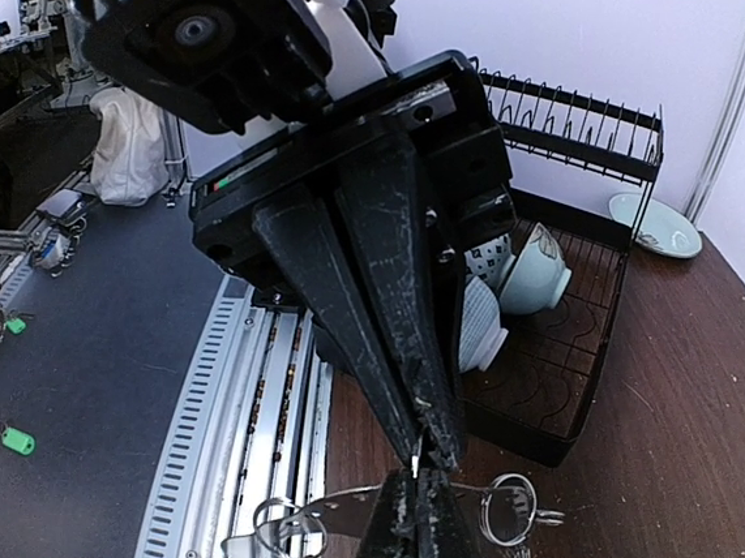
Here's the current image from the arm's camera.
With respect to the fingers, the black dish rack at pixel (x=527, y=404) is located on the right.
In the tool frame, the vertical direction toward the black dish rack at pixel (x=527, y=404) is down.
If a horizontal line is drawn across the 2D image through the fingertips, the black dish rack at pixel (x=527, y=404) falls above it.
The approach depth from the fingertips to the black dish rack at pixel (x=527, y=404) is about 26.4 centimeters.
